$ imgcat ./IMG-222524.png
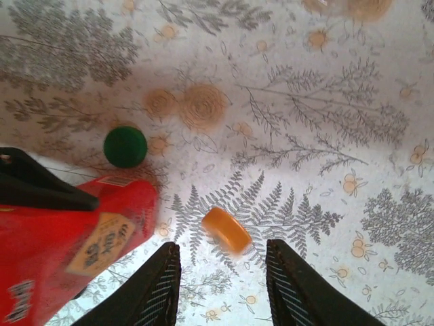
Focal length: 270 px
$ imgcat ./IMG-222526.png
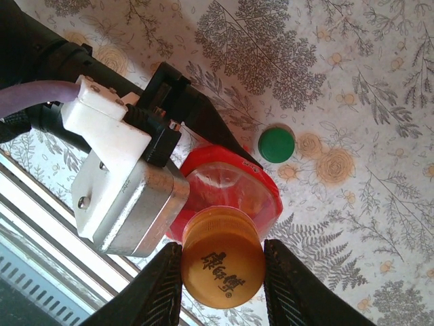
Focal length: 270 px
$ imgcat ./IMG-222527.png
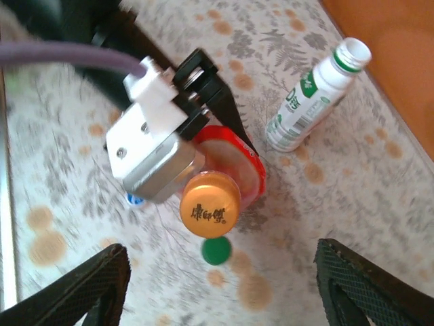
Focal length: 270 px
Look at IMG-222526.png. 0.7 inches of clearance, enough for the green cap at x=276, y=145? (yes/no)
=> No
